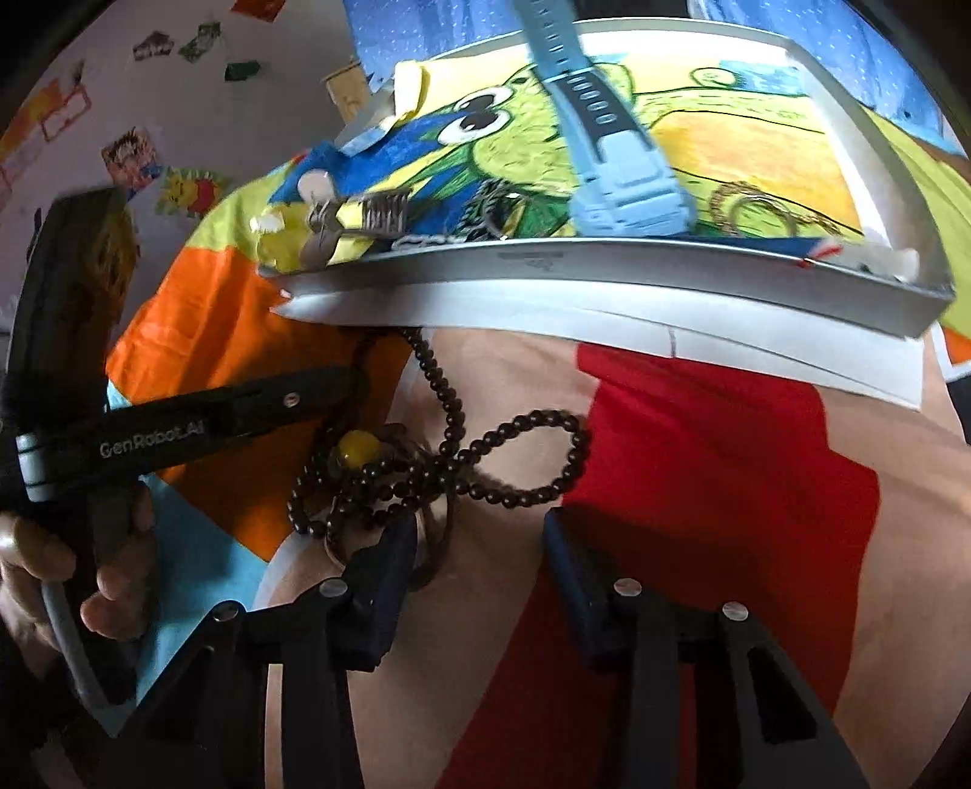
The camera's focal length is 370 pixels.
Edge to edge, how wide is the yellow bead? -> 1.6 cm
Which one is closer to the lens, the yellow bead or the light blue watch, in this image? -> The light blue watch
